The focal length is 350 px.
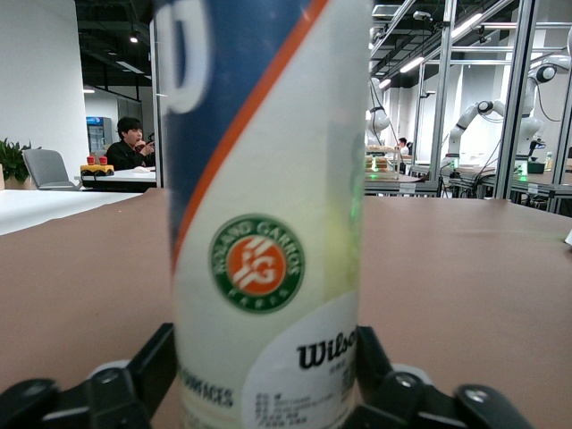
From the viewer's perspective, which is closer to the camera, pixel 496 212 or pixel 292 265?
pixel 292 265

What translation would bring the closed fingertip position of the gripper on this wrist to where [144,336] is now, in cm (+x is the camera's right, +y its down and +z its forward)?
(-10.9, 3.5, 12.1)

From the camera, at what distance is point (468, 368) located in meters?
0.254

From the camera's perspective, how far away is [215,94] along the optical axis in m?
0.098

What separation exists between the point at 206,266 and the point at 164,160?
0.124 ft

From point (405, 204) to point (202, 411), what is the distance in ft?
3.190

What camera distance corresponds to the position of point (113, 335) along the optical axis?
0.936ft

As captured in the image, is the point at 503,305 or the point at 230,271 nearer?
the point at 230,271

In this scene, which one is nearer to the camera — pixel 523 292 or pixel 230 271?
pixel 230 271

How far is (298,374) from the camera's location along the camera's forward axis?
0.116 metres

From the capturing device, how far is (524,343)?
0.946ft

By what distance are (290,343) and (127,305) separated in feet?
0.919

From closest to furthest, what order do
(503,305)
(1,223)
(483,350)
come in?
(483,350) < (503,305) < (1,223)

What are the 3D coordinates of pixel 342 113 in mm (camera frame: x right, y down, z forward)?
(17, -32, 106)

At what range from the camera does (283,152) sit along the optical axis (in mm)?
101

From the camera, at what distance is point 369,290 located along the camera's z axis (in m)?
0.397

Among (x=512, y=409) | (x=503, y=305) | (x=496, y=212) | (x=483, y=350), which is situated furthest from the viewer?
(x=496, y=212)

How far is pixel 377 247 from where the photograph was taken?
0.569 meters

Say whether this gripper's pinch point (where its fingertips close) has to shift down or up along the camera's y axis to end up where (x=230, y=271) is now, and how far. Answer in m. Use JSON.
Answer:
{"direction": "up", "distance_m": 0.046}

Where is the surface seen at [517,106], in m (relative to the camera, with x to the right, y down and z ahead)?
(0.760, -0.371, 1.139)

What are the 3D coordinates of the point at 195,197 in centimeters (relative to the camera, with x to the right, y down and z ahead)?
(-2.9, -0.7, 10.6)

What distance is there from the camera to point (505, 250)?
1.835 ft

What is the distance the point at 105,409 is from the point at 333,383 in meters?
0.074

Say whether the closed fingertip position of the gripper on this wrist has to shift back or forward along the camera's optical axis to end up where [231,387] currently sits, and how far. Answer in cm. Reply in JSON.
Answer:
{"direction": "back", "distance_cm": 4.8}

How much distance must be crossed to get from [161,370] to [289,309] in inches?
2.45

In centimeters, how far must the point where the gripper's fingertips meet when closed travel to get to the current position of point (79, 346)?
18.9

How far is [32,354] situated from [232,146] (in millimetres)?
265
